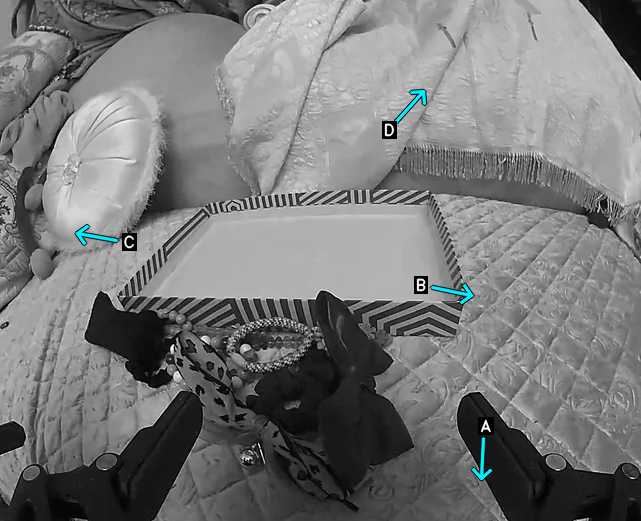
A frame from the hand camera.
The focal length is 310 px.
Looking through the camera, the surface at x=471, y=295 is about 265 mm away.
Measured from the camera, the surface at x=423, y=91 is 397 mm away.
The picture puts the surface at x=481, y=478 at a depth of 125 mm.
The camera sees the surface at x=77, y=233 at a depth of 494 mm.
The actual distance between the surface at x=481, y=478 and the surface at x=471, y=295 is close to 173 mm.
